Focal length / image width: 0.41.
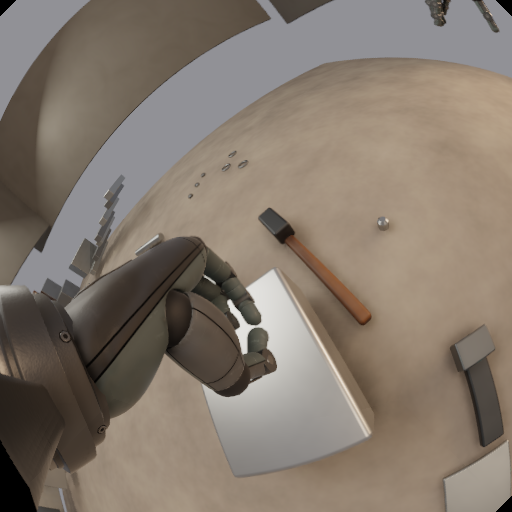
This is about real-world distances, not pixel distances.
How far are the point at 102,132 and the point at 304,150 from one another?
2354mm

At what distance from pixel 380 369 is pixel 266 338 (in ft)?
0.881

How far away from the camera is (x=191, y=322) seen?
0.082m

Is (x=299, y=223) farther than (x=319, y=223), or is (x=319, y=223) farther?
(x=299, y=223)

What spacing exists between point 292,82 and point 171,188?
1762 mm

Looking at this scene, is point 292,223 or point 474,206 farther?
point 292,223

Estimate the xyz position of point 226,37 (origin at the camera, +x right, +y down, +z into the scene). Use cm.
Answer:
(-32.5, -240.5, 141.3)

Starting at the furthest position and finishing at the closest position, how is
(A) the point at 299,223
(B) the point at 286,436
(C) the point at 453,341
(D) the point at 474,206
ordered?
(A) the point at 299,223
(D) the point at 474,206
(C) the point at 453,341
(B) the point at 286,436

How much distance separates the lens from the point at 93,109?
1.448 meters

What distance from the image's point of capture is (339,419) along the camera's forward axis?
0.185m

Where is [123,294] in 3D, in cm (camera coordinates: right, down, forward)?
(-4.7, 1.4, 6.4)

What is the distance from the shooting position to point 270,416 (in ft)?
0.746

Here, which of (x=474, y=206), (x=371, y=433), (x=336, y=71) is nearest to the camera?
(x=371, y=433)

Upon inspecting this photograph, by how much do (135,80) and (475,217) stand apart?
2790 millimetres

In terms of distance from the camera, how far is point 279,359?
0.265 m

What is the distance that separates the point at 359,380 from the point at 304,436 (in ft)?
0.507

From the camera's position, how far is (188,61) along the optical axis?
150.7 centimetres

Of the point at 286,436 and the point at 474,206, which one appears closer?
the point at 286,436

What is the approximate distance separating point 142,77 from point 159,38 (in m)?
0.504

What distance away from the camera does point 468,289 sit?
0.794 ft

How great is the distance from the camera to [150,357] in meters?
0.060

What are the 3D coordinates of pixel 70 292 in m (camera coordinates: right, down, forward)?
(-1.841, 0.362, 1.505)

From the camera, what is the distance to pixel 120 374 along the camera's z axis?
47 mm
